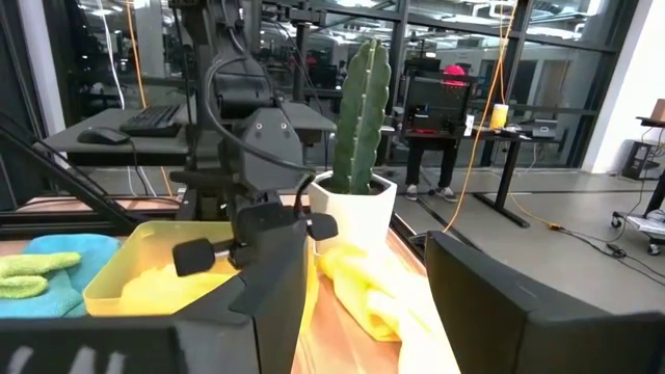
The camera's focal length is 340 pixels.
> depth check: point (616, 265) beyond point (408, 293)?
yes
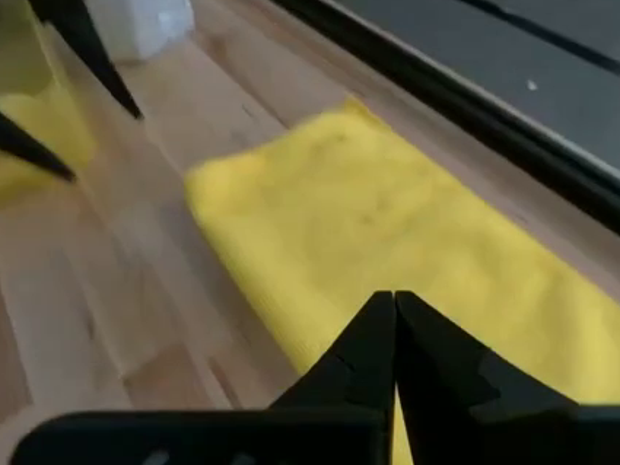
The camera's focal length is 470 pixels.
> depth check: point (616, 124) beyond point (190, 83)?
yes
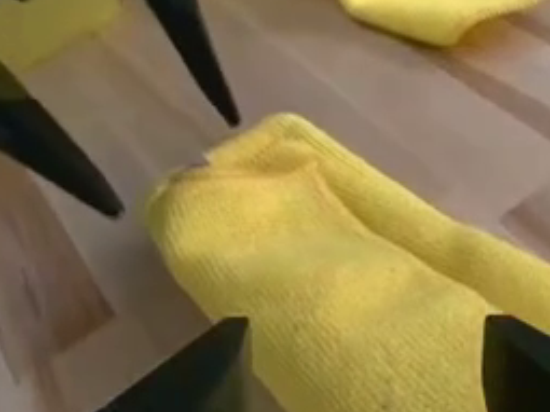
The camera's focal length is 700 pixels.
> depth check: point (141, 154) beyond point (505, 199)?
yes
